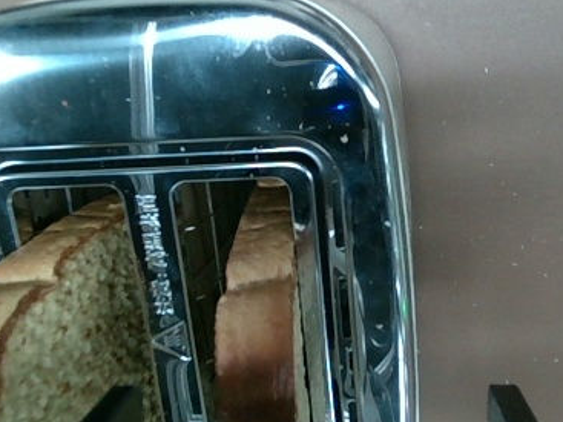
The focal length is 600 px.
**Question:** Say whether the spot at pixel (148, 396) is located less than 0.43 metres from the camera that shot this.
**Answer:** Yes

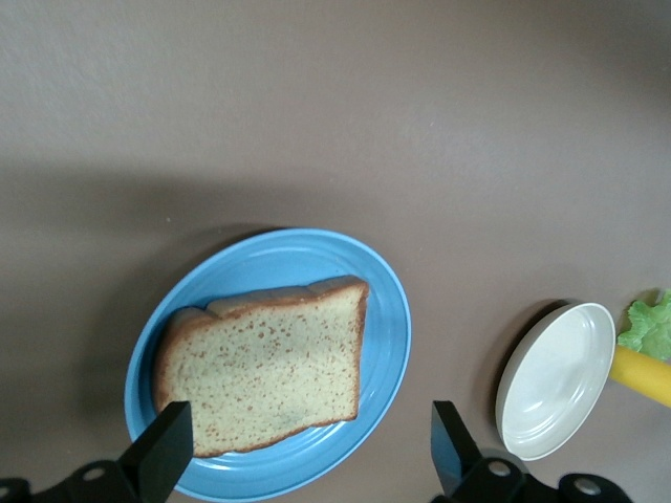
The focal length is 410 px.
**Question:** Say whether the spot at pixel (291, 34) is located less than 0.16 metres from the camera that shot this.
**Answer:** No

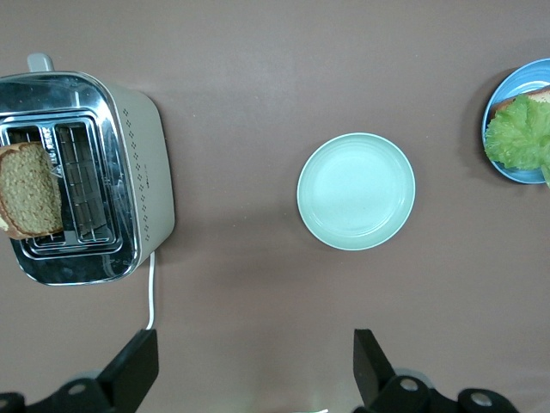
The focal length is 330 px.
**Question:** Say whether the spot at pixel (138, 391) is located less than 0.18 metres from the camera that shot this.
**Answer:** Yes

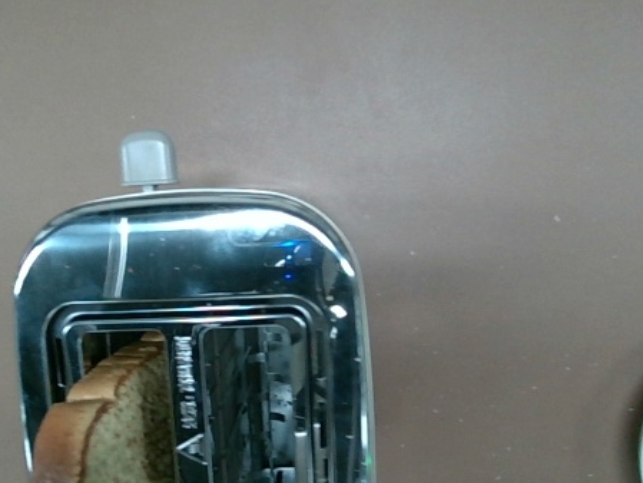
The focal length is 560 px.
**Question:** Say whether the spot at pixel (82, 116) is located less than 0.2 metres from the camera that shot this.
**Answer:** No

